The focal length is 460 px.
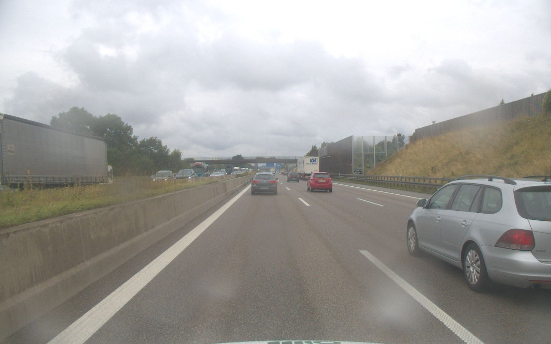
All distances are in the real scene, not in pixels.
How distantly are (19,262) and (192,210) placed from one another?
10032mm

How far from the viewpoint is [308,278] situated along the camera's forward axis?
671cm

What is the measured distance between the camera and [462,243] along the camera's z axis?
6513 millimetres

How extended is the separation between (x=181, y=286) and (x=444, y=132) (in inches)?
2562

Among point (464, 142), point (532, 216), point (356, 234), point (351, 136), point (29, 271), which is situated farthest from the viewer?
point (351, 136)

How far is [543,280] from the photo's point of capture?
184 inches

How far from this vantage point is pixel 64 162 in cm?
2638

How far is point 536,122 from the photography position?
39925mm

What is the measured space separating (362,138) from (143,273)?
7360cm

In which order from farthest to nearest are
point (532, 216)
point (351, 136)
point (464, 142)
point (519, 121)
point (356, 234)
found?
point (351, 136)
point (464, 142)
point (519, 121)
point (356, 234)
point (532, 216)

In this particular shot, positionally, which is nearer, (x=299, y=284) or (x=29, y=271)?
(x=29, y=271)

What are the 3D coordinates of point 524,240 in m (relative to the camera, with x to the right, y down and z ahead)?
(2.67, 0.75, 5.07)

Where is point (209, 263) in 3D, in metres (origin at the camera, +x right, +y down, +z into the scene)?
(-1.18, 1.50, 7.71)

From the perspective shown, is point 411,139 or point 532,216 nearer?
point 532,216

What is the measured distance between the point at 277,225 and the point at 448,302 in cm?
789

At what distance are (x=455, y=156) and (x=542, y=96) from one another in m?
10.4

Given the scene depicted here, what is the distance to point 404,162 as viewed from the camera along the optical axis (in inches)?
2591

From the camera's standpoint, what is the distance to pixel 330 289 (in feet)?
19.9

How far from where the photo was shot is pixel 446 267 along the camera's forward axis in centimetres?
724

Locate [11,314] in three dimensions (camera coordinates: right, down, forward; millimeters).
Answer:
(-2467, 1268, 4256)

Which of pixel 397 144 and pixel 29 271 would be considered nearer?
pixel 29 271

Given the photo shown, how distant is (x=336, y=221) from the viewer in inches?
571

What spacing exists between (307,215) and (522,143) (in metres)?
28.9
